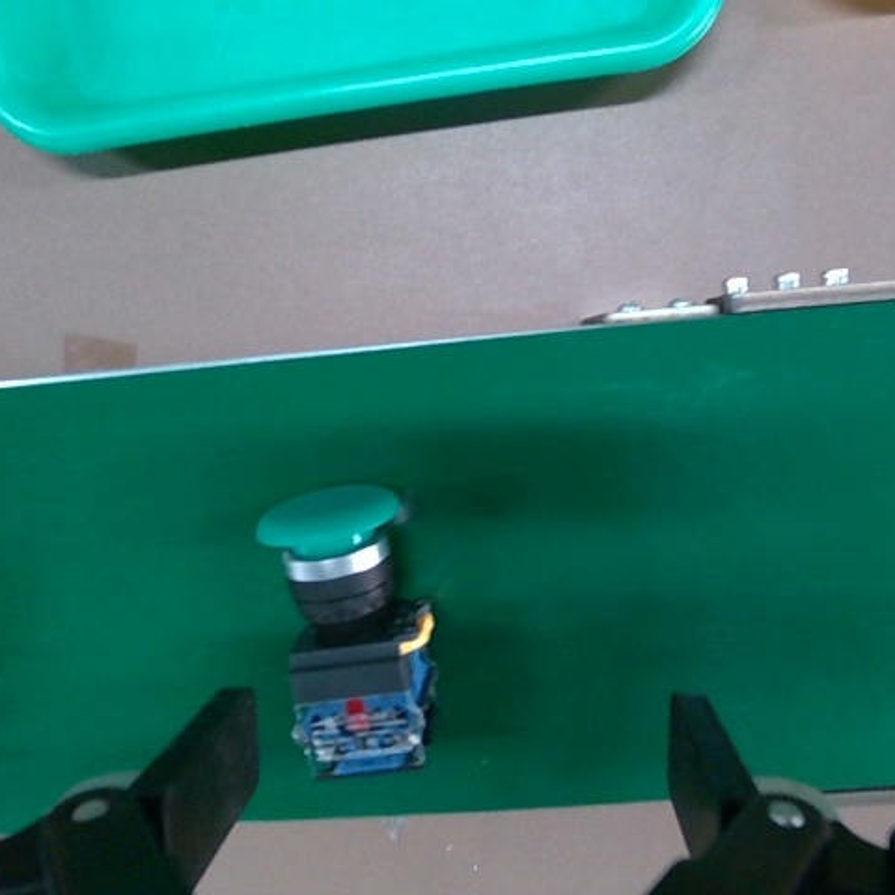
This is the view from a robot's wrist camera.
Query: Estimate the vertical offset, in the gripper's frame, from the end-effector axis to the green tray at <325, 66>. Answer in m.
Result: 0.186 metres up
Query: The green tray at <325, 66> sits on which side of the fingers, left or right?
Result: Left
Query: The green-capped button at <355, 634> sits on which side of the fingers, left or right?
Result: Left
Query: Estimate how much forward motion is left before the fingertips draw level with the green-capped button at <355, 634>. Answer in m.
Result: 0.033 metres
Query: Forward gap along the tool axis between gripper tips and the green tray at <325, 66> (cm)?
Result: 11.6 centimetres
